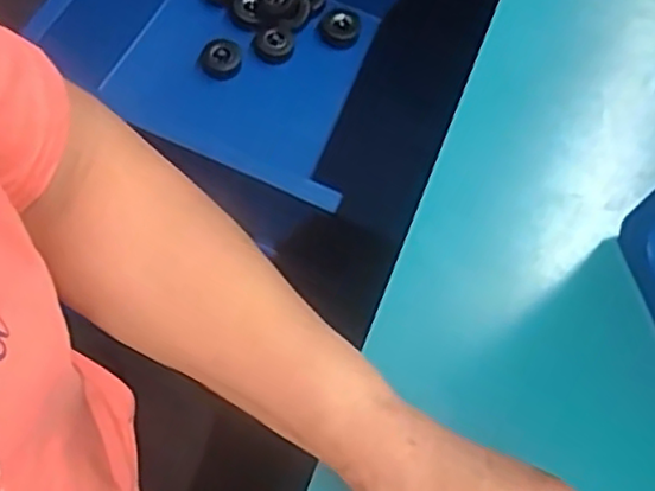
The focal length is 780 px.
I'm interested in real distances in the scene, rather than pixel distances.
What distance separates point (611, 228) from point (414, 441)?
0.645ft

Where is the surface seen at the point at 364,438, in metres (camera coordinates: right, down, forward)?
(0.014, 0.076, 0.303)

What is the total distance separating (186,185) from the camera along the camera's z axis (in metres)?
0.363

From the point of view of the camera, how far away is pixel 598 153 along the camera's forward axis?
450mm

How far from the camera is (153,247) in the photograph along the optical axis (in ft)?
1.110

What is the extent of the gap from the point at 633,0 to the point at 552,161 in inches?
5.56

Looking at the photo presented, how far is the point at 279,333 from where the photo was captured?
1.069ft

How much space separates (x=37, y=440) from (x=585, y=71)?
370mm

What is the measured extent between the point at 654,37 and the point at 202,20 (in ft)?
1.584

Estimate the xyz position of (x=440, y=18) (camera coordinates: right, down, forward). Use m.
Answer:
(0.106, -0.215, 0.782)

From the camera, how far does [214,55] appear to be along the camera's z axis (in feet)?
2.559

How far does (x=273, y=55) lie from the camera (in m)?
0.790

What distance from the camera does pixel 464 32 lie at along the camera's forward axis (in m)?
0.774

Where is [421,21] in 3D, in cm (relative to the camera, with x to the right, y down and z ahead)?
(8.9, -21.5, 79.2)

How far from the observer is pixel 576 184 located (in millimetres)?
439

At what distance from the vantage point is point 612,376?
0.429m

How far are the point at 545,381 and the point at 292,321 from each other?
200mm
